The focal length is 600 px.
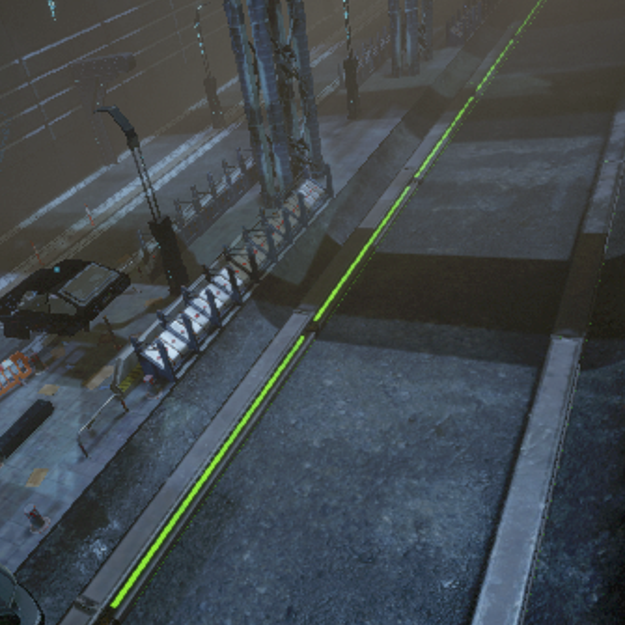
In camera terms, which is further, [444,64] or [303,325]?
[444,64]

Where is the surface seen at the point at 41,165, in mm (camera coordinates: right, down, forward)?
(-13056, -6975, 28205)

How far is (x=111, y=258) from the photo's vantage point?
22009 millimetres

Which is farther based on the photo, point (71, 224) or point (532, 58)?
point (532, 58)

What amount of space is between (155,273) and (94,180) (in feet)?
42.7

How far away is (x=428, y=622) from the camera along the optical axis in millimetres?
10046

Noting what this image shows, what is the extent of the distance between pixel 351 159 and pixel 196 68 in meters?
18.1

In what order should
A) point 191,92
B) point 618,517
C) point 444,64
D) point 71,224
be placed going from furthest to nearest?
point 191,92 > point 444,64 > point 71,224 > point 618,517

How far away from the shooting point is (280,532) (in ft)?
39.2

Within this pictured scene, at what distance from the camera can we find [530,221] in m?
21.4

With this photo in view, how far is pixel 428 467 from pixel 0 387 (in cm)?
1135

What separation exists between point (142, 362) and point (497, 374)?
28.9ft

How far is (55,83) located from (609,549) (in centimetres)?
2898

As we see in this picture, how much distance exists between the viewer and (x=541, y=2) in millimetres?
45899

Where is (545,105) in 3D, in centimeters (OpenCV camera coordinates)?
(1001, -888, 3015)

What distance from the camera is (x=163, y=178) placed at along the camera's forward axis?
93.4 feet

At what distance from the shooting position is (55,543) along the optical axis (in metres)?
11.3

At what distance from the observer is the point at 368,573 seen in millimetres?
10943

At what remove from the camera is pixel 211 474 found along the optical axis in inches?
523

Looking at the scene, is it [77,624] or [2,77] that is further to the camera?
[2,77]

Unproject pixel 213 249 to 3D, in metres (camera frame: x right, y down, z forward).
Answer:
(-3.58, -2.13, 21.17)

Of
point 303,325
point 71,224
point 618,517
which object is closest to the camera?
point 618,517

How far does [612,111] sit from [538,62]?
897cm
